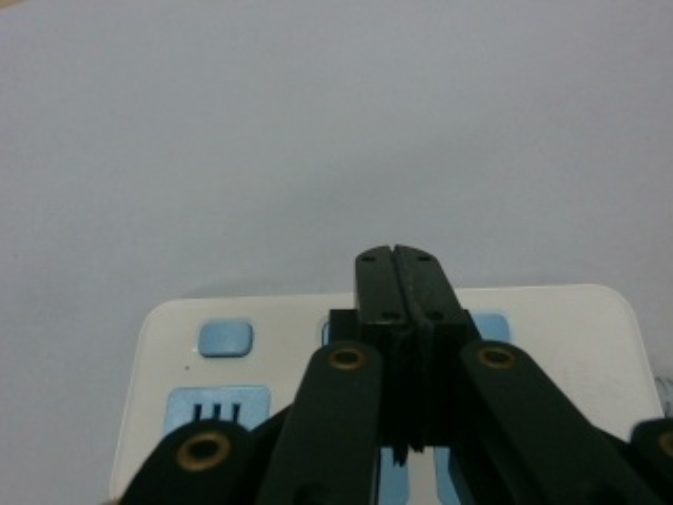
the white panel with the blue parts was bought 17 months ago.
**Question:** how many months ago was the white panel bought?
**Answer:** it was bought 17 months ago.

**Question:** What's the front-to-back distance from the surface at 484,95 to the surface at 232,26, relative to the camera? I need it in cm.
**Answer:** 4.8

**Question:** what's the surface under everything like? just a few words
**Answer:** plain, light grey surface

**Question:** What distance separates the surface at 461,434 from the camera? I need it in cm.
**Answer:** 7.3

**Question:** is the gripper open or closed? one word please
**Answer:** closed

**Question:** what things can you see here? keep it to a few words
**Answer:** black gripper, white panel with blue parts

**Question:** The surface at 438,301 — depth? I need it in cm.
**Answer:** 8.5

**Question:** Say which is nearer to the lens: the surface at 427,228 or the blue switch at pixel 226,339.
**Answer:** blue switch at pixel 226,339

